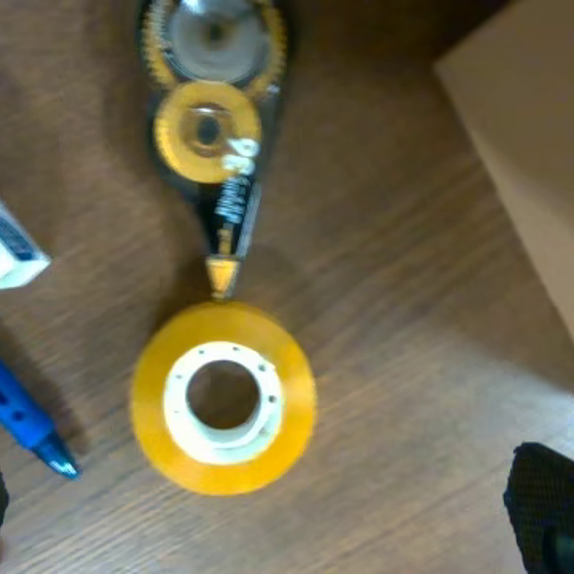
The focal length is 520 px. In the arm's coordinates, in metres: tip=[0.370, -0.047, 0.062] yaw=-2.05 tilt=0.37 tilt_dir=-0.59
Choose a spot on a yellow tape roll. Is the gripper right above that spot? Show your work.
Yellow tape roll: pixel (227, 461)
Going straight down, the gripper lands at: (250, 384)
Gap right in the picture ≈ -0.006 m
Gap up in the picture ≈ -0.022 m
Picture right, in the arm's axes = (cos(yaw), sin(yaw)) = (cos(-2.05), sin(-2.05)) = (-0.461, -0.887)
Picture up, in the arm's axes = (-sin(yaw), cos(yaw)) = (0.887, -0.461)
Move = gap right · picture right + gap up · picture up = -0.006 · (-0.461, -0.887) + (-0.022) · (0.887, -0.461) = (-0.017, 0.015) m
Target = tip + move = (0.370, -0.047) + (-0.017, 0.015) = (0.353, -0.032) m
Length of the move = √((-0.017)² + 0.015²) = 0.023 m
Lined up (within 0.02 m)? 0.023 ≥ 0.02, so no
